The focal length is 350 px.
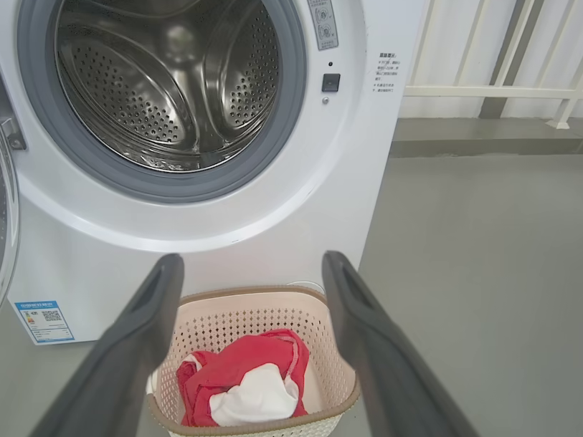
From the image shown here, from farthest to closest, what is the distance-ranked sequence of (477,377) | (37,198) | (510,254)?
1. (510,254)
2. (477,377)
3. (37,198)

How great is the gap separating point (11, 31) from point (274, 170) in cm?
34.1

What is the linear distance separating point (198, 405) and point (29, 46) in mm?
461

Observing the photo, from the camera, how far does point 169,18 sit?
602mm

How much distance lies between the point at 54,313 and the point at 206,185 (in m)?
0.339

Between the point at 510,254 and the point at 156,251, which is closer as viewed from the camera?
the point at 156,251

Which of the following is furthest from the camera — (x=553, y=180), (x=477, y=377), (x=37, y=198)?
(x=553, y=180)

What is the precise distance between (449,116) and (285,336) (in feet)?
4.873

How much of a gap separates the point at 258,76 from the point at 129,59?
0.249 m

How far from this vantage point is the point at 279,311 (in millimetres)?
601

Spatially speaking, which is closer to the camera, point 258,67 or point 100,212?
point 100,212

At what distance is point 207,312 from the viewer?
1.871 feet

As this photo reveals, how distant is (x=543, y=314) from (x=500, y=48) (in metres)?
1.109

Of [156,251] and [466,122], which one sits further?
[466,122]

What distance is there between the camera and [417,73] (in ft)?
4.475

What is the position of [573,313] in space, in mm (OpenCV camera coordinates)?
(565, 191, 760)

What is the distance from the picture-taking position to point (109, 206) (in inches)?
18.36

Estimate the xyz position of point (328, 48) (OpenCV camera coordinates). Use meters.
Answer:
(0.043, -0.200, 0.412)

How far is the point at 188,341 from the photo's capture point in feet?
1.875

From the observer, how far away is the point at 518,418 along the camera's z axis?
567 mm

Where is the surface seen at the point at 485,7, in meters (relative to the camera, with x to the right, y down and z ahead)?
(0.684, -0.744, 1.265)

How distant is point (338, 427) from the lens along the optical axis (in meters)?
0.532

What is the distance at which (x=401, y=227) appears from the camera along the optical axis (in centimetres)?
97.8
